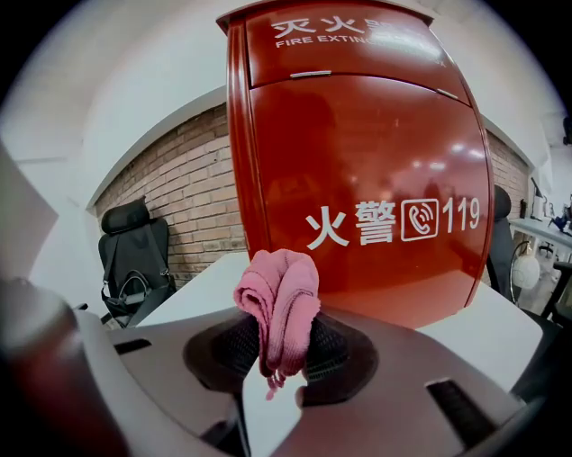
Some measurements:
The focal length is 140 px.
Tell me the distance between point <404, 228> and the fire extinguisher box at <357, 179>. It may not be in the frame, in which case answer "NOT_FOUND". Close to 6.1 centimeters.
Estimate depth: point <377, 240>. Depth: 10.5 centimeters.
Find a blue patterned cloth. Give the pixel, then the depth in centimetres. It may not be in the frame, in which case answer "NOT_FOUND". NOT_FOUND
How far away does point <334, 320> sit from the point where this was shot? Around 7.0 centimeters.
How do the folded pink cloth and point <319, 200> compare, which is closer to the camera? It may not be in the frame, in which case answer "NOT_FOUND". The closer one is the folded pink cloth.
